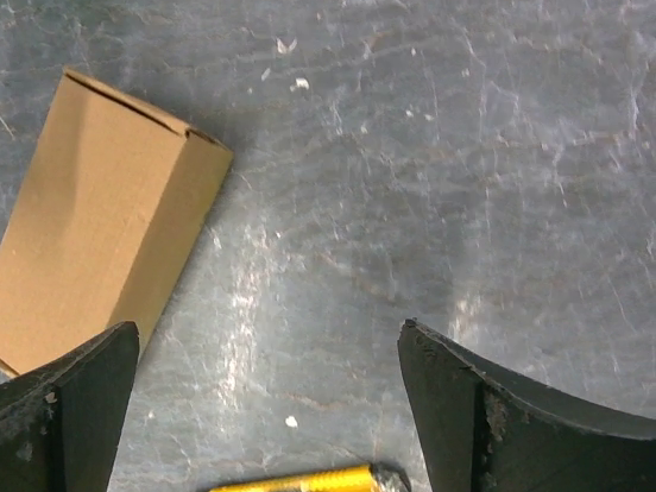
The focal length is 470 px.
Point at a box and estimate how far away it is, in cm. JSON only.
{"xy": [124, 181], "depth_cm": 24.6}
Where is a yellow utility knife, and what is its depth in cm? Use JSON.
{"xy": [374, 491], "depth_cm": 26.6}
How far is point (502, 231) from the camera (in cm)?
24.7
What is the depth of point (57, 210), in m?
0.26
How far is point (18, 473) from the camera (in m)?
0.08
